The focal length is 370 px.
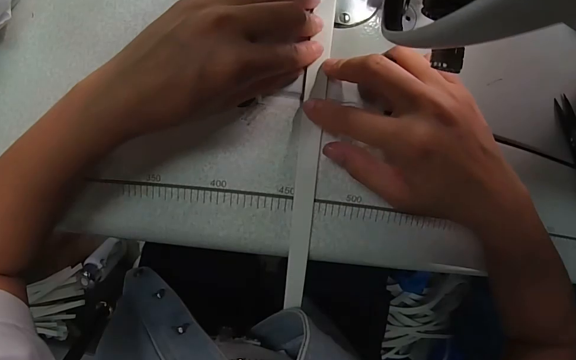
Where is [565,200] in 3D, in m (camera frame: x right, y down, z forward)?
(0.257, 0.008, 0.268)

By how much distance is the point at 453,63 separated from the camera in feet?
0.41

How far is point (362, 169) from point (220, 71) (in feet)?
0.35

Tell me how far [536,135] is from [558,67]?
0.07 meters

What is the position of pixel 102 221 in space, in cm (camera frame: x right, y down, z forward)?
(-15.2, 2.9, 26.8)

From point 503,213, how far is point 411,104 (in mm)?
97

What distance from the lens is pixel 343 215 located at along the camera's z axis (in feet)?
0.89

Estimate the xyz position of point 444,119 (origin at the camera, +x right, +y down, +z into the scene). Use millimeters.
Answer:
(87, -36, 189)

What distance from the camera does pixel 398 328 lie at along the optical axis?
0.79 m

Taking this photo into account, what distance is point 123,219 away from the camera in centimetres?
26.8

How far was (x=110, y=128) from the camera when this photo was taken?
189 millimetres

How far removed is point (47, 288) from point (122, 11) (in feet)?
2.55

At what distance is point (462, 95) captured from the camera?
0.664ft

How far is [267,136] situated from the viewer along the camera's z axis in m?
0.26

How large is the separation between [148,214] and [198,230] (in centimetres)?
4.1

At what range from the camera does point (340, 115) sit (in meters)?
0.21

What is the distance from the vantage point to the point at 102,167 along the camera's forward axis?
0.837 feet
